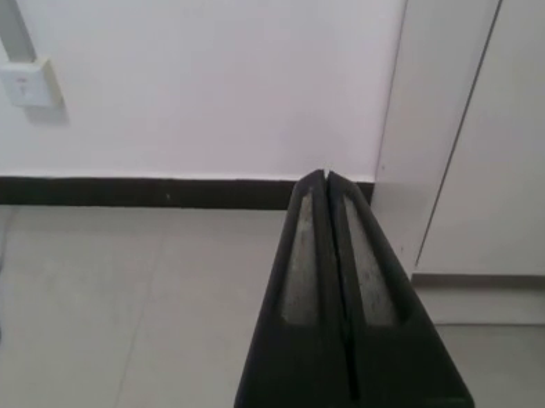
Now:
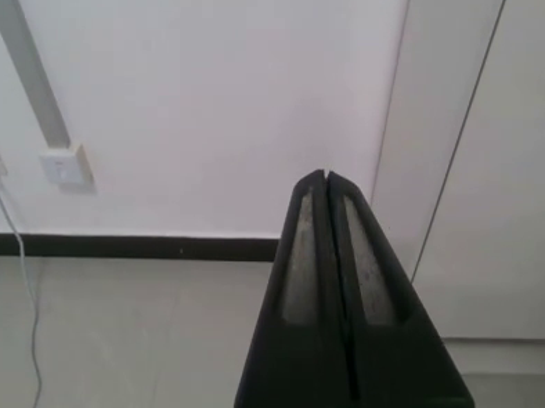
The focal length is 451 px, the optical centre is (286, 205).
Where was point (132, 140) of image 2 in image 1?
[106, 52]
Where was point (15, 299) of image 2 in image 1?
out of view
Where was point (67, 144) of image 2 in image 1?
[31, 57]
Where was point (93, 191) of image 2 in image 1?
[63, 117]
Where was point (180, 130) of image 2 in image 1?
[162, 38]
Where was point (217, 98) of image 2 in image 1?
out of view
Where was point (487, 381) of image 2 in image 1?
[520, 332]
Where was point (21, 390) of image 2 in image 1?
out of view
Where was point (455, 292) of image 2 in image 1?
[491, 204]
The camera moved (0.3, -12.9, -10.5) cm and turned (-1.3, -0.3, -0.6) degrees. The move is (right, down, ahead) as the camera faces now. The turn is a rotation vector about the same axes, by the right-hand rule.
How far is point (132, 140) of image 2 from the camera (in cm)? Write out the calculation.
Match in image 1: (106, 52)
Lens distortion: small
Without the rotation = (106, 52) rotated by (1.3, 0.3, 0.6) degrees = (109, 39)
Shift in y = 39 - 140 = -101 px
Pixels from centre = 39 - 205 = -166 px
Depth = (focal length · move down - pixels from centre · move ahead) / shift = (451 · (-12.9) - (-166) · (-10.5)) / (-101) = (-5817.9 - 1743) / (-101) = -7560.9 / (-101) = 74.9 cm
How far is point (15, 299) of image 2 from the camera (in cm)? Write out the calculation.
Match in image 1: out of view, so can't triangulate
Depth by eye ≈ 85.9 cm
